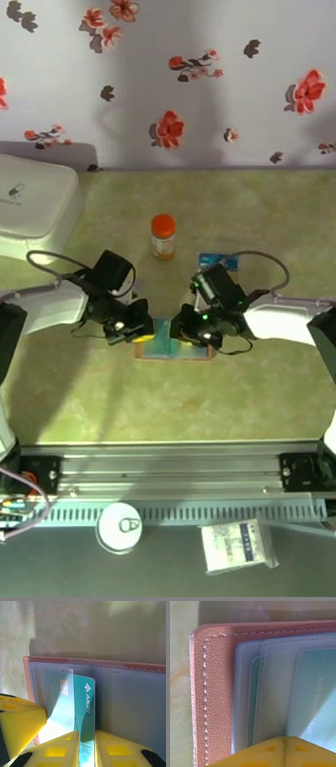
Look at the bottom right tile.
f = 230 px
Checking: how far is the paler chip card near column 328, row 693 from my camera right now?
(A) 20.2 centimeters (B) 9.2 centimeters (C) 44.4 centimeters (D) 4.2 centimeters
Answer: B
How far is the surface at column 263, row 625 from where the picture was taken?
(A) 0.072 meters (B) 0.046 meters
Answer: A
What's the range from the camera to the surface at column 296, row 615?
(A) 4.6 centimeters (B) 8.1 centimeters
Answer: B
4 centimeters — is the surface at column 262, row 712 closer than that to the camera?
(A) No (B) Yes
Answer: A
